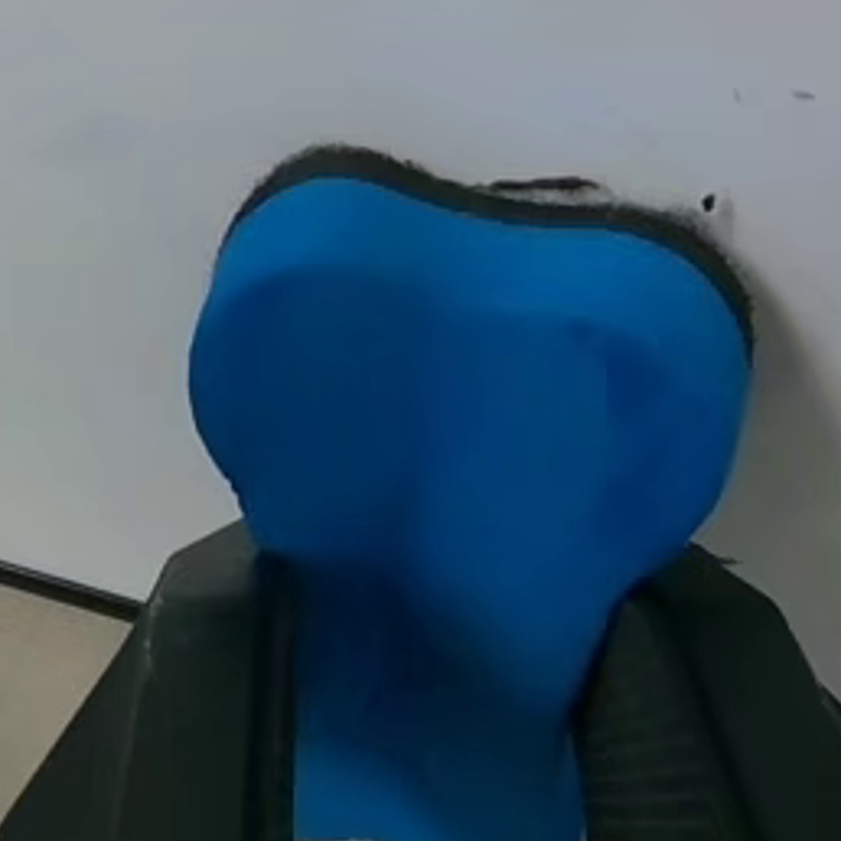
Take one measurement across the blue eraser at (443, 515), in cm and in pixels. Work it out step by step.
Actual span ≈ 2.9 cm
Edge pixels: (204, 441), (646, 578)
Apparent span = sqrt((646 - 204)^2 + (578 - 441)^2) = 463 px
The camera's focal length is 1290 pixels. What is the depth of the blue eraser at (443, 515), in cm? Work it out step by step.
Distance from the camera = focal length * actual span / apparent span = 1290 * 2.9 / 463 = 8.1 cm
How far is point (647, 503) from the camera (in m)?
0.08
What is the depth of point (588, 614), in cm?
8.4
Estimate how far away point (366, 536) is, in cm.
8.4
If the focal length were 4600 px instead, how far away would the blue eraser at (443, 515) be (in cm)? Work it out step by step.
Distance from the camera = focal length * actual span / apparent span = 4600 * 2.9 / 463 = 28.8 cm
